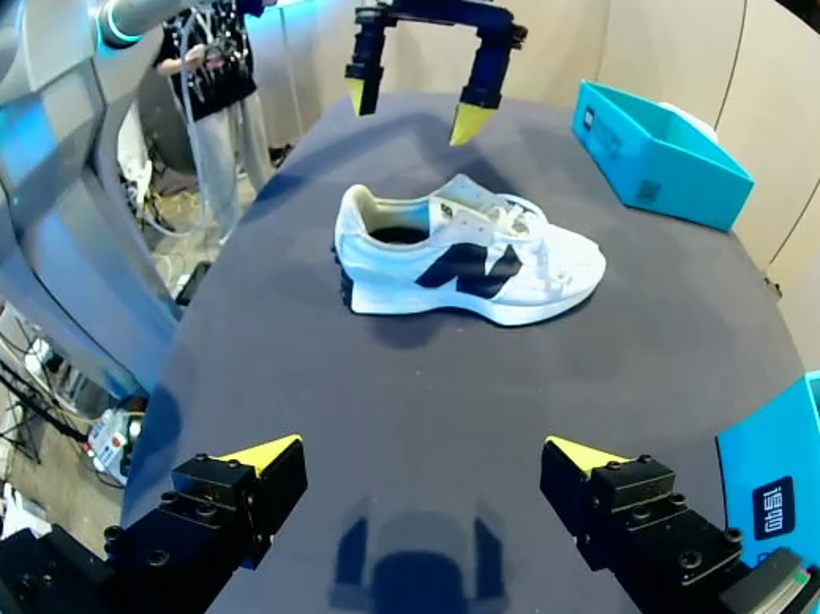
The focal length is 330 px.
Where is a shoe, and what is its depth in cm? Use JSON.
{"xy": [466, 256], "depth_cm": 29.2}
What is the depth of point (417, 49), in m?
1.42
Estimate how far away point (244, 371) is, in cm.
30.7
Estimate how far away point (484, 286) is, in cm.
31.3
